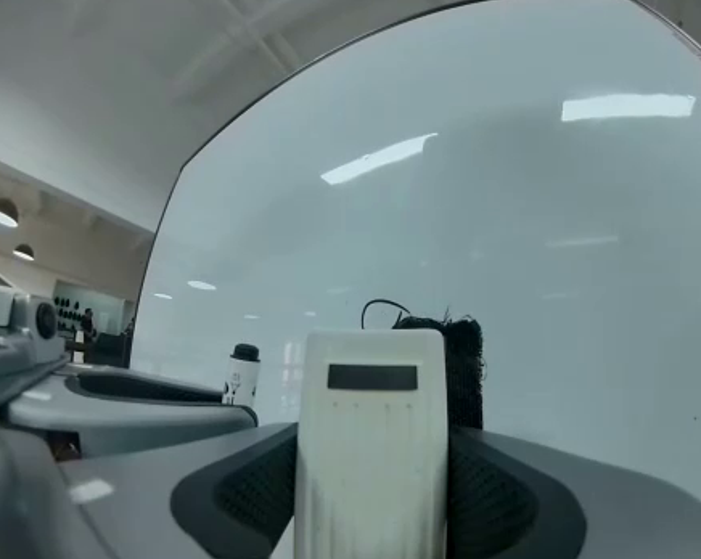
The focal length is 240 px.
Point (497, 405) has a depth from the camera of 0.123 m.
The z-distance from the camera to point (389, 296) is 0.192 m.
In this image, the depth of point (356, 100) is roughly 0.319 m.
